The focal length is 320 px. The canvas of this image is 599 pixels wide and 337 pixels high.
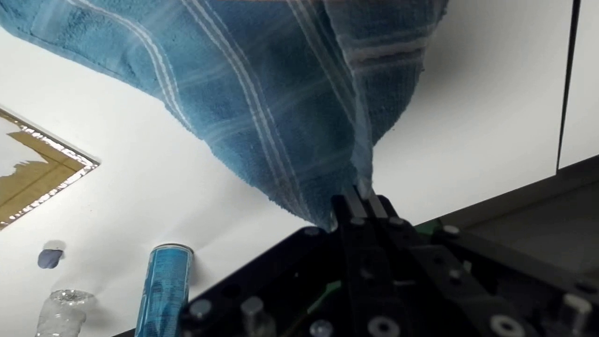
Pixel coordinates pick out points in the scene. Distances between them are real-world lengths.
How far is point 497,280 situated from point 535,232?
1.439 m

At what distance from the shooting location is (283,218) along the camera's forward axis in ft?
1.589

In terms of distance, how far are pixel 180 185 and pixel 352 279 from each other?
349mm

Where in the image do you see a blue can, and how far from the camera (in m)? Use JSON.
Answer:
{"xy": [164, 289], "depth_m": 0.455}

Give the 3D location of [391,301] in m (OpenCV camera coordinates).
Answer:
(0.024, 0.033, 0.079)

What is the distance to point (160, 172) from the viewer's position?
0.377 m

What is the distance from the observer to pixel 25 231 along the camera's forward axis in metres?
0.430

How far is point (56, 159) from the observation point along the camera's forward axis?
0.340 m

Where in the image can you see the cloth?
(243, 89)

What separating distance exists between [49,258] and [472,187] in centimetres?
63.1

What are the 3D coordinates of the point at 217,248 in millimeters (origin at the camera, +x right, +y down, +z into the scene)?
(-128, 134, 530)

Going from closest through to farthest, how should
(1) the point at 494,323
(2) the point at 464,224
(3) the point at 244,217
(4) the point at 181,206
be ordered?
(1) the point at 494,323 < (4) the point at 181,206 < (3) the point at 244,217 < (2) the point at 464,224

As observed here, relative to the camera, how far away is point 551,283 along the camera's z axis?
0.090 meters

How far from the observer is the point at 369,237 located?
11.1cm

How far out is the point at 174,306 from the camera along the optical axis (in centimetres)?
44.8

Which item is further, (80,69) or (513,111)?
(513,111)

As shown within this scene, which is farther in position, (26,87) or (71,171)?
(71,171)

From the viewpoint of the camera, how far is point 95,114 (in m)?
0.306

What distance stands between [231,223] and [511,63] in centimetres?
39.6
